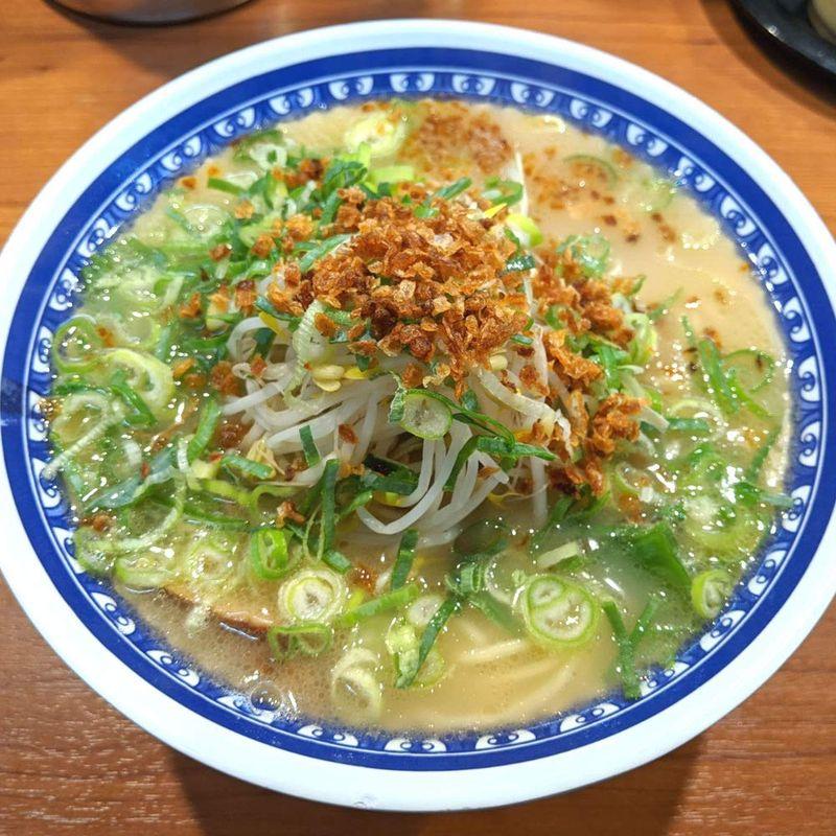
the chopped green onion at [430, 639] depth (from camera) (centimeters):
27.3
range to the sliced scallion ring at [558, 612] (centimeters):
28.1
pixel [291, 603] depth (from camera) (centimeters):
28.0
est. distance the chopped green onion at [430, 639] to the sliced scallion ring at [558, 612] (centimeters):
3.2
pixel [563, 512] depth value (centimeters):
29.1
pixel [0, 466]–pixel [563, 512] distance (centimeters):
13.5
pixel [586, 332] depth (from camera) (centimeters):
30.3
